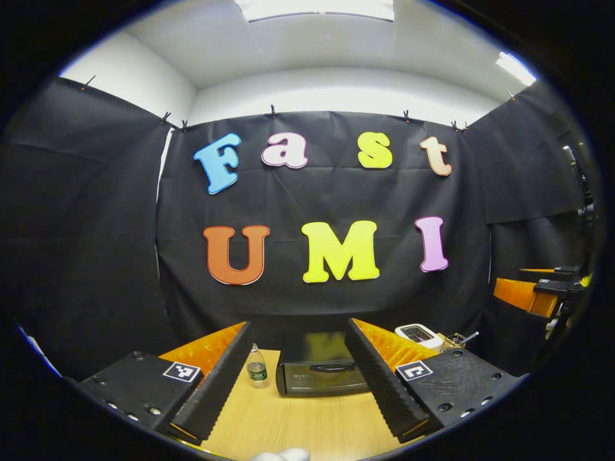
Q1. Determine whether the shut oven located at (322, 371) or the spot at (321, 290) is closer to the camera. Answer in a sentence.
A1. In the comparison between the shut oven located at (322, 371) and the spot at (321, 290), the closer to the camera is the shut oven located at (322, 371).

Q2. Range to the spot at (342, 128)? Answer in a sentence.
A2. Measured from the camera, the spot at (342, 128) is 35.3 in away.

Q3. Find the distance between the spot at (467, 187) and the camera. Answer in a sentence.
A3. Measured from the camera, the spot at (467, 187) is 31.9 in away.

Q4. How far is the spot at (422, 129) from where the picture was taken? Answer in a sentence.
A4. The spot at (422, 129) is at a depth of 35.5 in.

Q5. Check whether the distance from the camera to the spot at (201, 307) exceeds 20 in. Return a boolean.
A5. True

Q6. Judging from the image, how far is the shut oven located at (322, 371) from the spot at (321, 290)? Answer in a sentence.
A6. The vector from the shut oven located at (322, 371) to the spot at (321, 290) has a length of 18.1 in.

Q7. Between the spot at (201, 307) and the spot at (422, 129), what's the distance? Answer in a sentence.
A7. The straight-line distance between the spot at (201, 307) and the spot at (422, 129) is 62.0 in.

